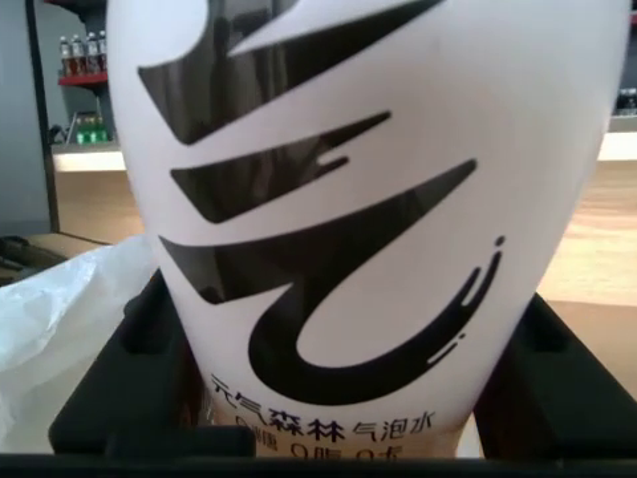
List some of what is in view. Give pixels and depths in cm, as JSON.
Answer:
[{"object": "bottle", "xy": [365, 213], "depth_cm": 5.3}]

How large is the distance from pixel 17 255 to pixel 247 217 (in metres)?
0.660

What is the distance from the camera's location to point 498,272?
0.062 meters

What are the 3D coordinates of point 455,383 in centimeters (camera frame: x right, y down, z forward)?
(2.3, 2.4, 7.4)

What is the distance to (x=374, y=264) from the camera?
57mm

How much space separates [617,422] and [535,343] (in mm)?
22

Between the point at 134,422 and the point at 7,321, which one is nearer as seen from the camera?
the point at 134,422

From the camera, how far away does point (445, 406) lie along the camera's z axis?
0.252ft

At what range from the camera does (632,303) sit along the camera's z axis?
0.429 m

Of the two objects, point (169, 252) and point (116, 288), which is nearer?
point (169, 252)

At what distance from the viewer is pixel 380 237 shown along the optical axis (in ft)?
0.180

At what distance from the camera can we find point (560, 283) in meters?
0.443

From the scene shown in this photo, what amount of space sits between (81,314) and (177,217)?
144mm

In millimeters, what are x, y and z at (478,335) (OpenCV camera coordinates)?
(25, 15, 69)

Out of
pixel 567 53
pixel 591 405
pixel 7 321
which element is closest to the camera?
pixel 567 53

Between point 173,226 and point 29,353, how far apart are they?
0.139 m

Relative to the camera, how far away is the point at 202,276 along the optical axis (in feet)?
0.206

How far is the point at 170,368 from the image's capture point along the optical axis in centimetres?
7.6
